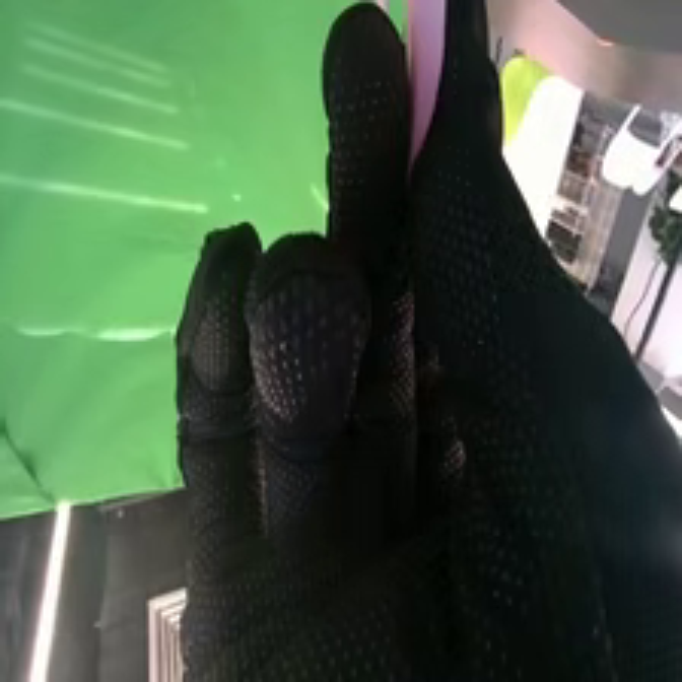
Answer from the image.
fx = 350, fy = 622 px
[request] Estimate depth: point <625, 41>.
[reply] roughly 30.1 cm
